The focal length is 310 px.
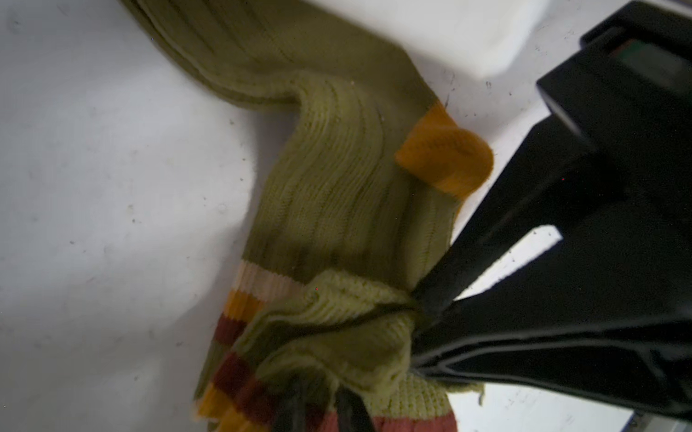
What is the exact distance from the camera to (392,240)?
12.4cm

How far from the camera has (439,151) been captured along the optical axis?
0.397 ft

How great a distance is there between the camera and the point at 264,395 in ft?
0.294

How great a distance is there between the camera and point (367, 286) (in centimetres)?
10.0

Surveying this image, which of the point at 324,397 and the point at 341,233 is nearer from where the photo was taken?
the point at 324,397

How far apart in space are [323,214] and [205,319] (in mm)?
54

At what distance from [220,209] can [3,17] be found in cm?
8.2

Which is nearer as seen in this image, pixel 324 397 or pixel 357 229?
pixel 324 397

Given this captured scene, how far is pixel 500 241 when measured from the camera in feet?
0.298

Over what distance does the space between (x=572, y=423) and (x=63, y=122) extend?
0.266 meters

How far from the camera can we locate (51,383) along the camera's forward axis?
86 mm

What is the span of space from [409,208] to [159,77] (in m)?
0.101

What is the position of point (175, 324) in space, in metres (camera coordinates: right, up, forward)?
(-0.058, -0.035, 0.101)

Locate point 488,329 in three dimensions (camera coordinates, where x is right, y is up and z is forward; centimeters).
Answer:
(3.4, -2.6, 7.9)

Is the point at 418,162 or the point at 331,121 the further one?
the point at 418,162

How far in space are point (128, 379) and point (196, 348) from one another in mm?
21

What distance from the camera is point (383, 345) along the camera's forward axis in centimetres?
9.5

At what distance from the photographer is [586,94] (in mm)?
81

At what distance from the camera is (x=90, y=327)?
90 mm

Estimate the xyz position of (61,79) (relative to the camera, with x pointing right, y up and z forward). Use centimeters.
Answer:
(-8.9, 4.0, 8.9)

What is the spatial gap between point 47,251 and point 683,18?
17.5 cm
